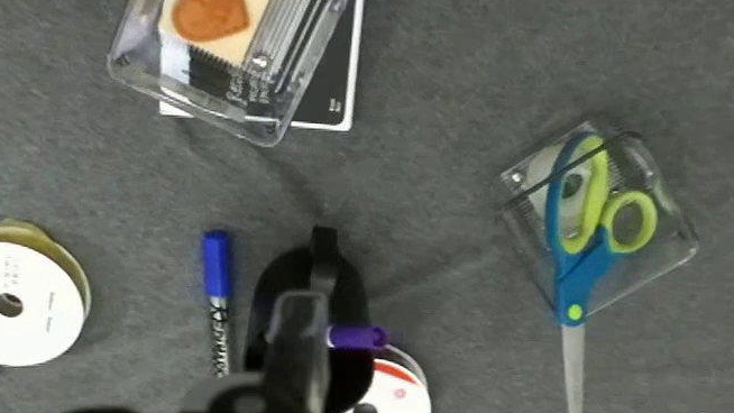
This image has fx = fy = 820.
Q1. i need the depth for the tray at x=654, y=256
Tell me briefly.
A1. The tray at x=654, y=256 sits 54.5 centimetres from the camera.

Q2. How far does the scissors at x=576, y=287 lie from the point of view of this shot? Use a full sentence.
A2. Measured from the camera, the scissors at x=576, y=287 are 52.1 centimetres away.

Q3. Looking at this photo, what's the depth of point x=245, y=323? Tell me briefly.
A3. The depth of point x=245, y=323 is 61.1 centimetres.

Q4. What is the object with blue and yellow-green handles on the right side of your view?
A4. It is a pair of scissors.

Q5. Could you tell me how far apart the tray at x=654, y=256 and the scissors at x=576, y=287 really are? Use a full sentence.
A5. distance from the tray at x=654, y=256 to the scissors at x=576, y=287 is roughly 6.6 centimetres

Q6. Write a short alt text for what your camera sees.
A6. Craft and office supplies, including markers, clear plastic containers and spools, are spread out on a grey surface.

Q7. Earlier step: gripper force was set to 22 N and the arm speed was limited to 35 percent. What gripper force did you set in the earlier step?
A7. 22 N

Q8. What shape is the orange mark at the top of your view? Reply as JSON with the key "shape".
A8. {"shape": "heart"}

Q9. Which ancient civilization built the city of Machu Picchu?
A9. Machu Picchu was built by the Inca civilization in the 15th century.

